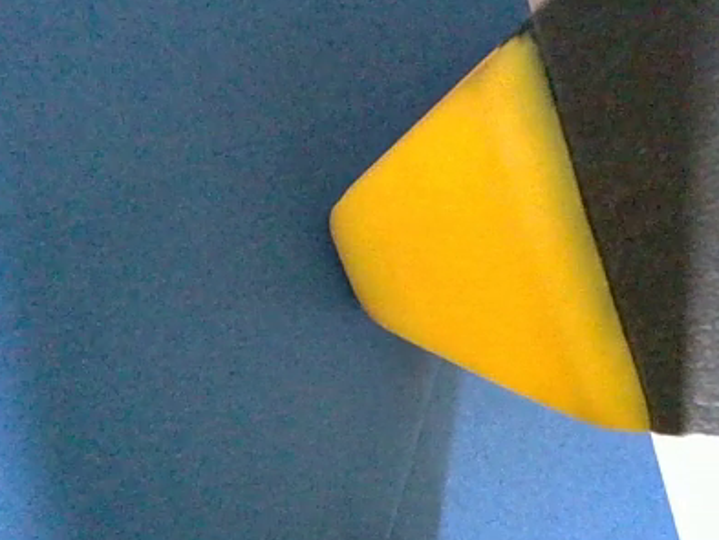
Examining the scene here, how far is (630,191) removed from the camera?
2.08 inches

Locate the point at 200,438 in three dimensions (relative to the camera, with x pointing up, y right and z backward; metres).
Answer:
(-0.018, -0.017, -0.078)

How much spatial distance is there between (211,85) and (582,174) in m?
0.045

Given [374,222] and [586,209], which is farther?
[374,222]

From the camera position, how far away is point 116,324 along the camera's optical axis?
0.075m

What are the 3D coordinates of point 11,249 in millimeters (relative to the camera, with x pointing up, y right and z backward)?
(2, -32, -70)

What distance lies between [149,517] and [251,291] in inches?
1.04

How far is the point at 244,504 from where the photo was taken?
3.17 inches

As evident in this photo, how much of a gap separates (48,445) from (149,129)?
3.3 cm

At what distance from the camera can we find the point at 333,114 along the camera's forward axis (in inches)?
3.51

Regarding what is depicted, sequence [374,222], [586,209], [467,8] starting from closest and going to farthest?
[586,209] → [374,222] → [467,8]

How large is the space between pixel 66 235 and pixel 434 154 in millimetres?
37

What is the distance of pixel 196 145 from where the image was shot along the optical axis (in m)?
0.080

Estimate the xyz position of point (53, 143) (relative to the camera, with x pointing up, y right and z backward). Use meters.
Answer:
(0.012, -0.029, -0.073)

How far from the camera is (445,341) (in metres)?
0.074

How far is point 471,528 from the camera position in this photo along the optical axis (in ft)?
0.320

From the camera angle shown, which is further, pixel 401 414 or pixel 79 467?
pixel 401 414

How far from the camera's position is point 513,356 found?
6.6 cm

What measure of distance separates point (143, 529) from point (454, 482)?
42 millimetres

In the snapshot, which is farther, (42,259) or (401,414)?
(401,414)

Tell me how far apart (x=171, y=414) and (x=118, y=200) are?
0.075 feet

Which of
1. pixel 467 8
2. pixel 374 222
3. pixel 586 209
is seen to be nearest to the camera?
pixel 586 209

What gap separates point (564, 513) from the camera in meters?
0.107
